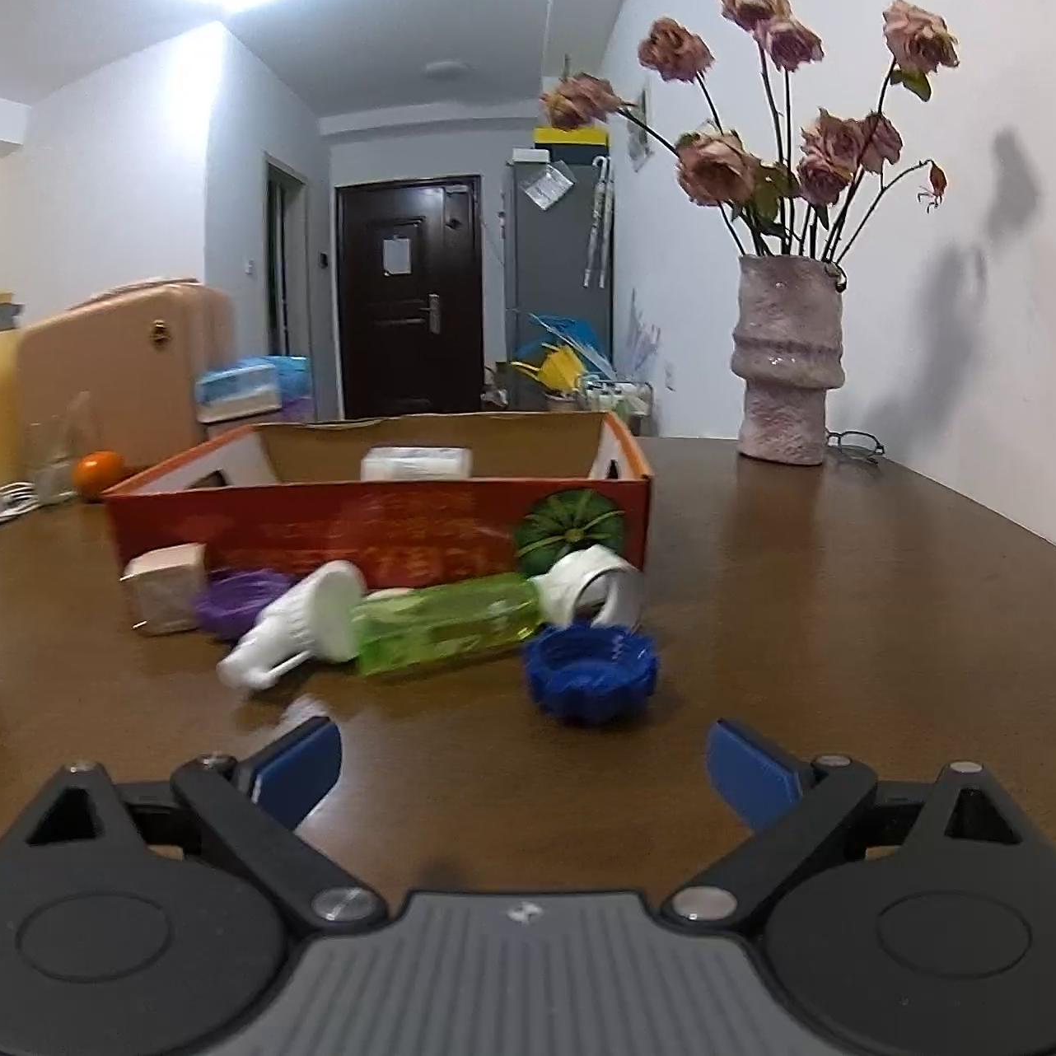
The box at pixel (378, 526) is the destination. Which way should the blue cap at pixel (592, 670) be pushed: left or right? -> Left
How must the box at pixel (378, 526) translate in the camera frame (left/right, up/down, forward/back) to arrive where the green bottle at pixel (443, 628) is? -> 4.1 centimeters right; 4.9 centimeters down; 4.7 centimeters back
Is the green bottle too big across to fit between gripper fingers set to 6 centimeters? -> No
I'm curious, is the blue cap at pixel (592, 670) wider than 2 centimeters? -> Yes
